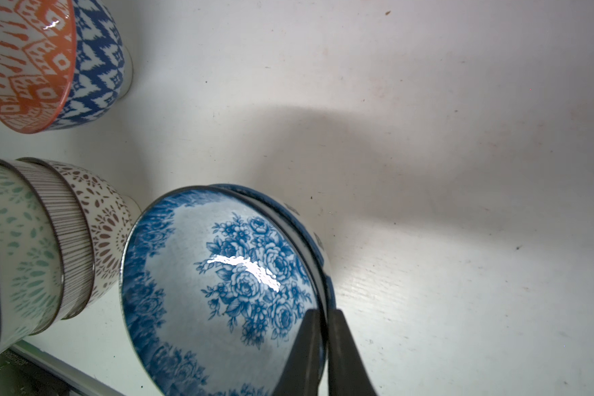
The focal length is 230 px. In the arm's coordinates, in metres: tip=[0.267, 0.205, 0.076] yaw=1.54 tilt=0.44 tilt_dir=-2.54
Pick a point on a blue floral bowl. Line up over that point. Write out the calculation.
Blue floral bowl: at (220, 289)
Where the gripper would land: (345, 257)
Offset right in the image ~ -0.075 m
Offset up in the image ~ -0.014 m
Image right, in the arm's axes = (cos(yaw), sin(yaw)) = (cos(1.54), sin(1.54)) = (0.031, 1.000)
Image up, in the arm's axes = (-sin(yaw), cos(yaw)) = (-1.000, 0.031)
Move = offset right * image right + offset up * image up = -0.075 * (0.031, 1.000) + (-0.014) * (-1.000, 0.031) = (0.012, -0.075) m
New position = tip + move = (0.267, 0.205) + (0.012, -0.075) = (0.279, 0.130) m
Distance to move = sqrt(0.012**2 + (-0.075)**2) = 0.076 m
Lined up already (within 0.02 m)? 0.076 >= 0.02, so no
